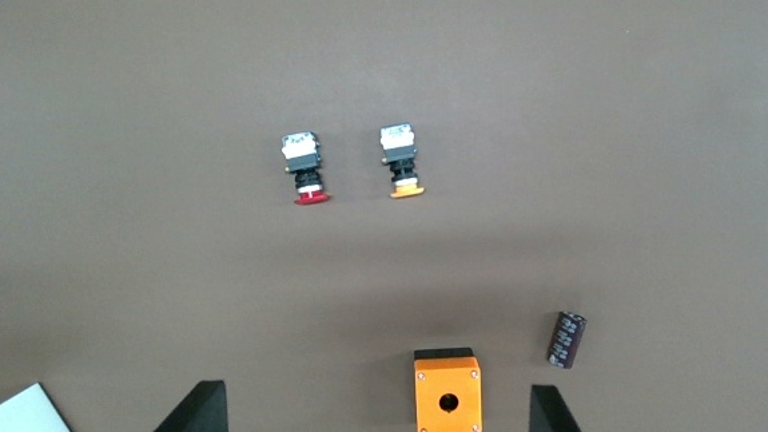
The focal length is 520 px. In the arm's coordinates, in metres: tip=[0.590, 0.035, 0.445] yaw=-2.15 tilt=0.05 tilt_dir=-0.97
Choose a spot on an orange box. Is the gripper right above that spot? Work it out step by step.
Orange box: pixel (449, 392)
Going straight down, the gripper lands at: (397, 232)
Gap right in the image ≈ 0.054 m
Gap up in the image ≈ -0.172 m
Image right, in the arm's axes = (cos(yaw), sin(yaw)) = (cos(-2.15), sin(-2.15)) = (-0.547, -0.837)
Image up, in the arm's axes = (-sin(yaw), cos(yaw)) = (0.837, -0.547)
Move = gap right × image right + gap up × image up = 0.054 × (-0.547, -0.837) + (-0.172) × (0.837, -0.547) = (-0.174, 0.049) m
Target = tip + move = (0.590, 0.035) + (-0.174, 0.049) = (0.416, 0.084) m
Distance to move = √((-0.174)² + 0.049²) = 0.181 m
Lined up (within 0.02 m)? 0.181 ≥ 0.02, so no
